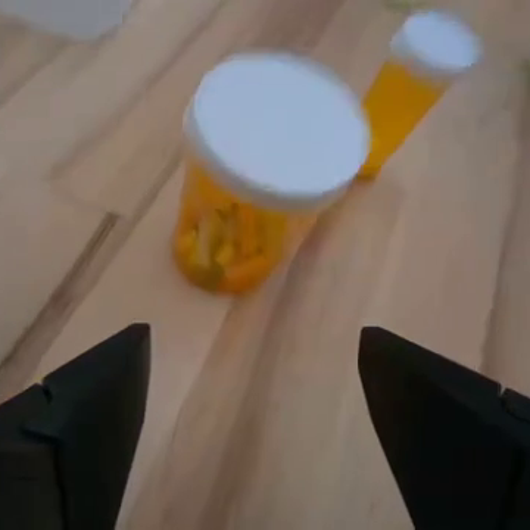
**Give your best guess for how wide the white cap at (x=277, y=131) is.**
roughly 46 mm

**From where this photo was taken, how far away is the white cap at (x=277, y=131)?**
roughly 121 mm

